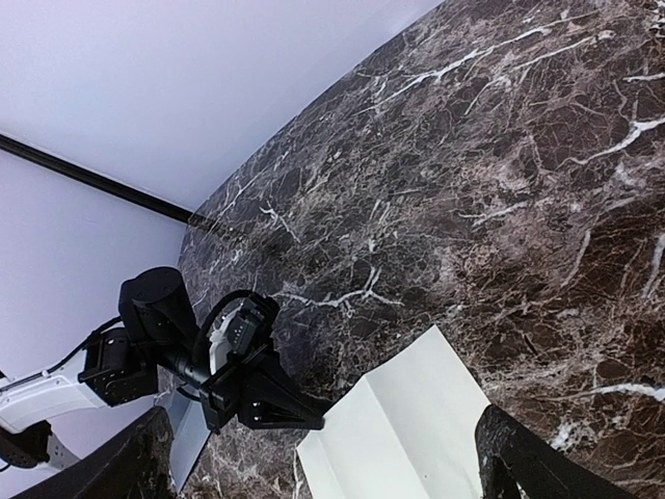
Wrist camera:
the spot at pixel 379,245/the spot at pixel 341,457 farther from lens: The spot at pixel 379,245
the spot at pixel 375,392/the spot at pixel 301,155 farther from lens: The spot at pixel 301,155
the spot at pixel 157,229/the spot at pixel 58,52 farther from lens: The spot at pixel 157,229
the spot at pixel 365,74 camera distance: 47.9 centimetres
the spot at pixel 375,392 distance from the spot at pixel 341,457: 7.0 centimetres
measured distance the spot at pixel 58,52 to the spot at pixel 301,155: 54.4 centimetres
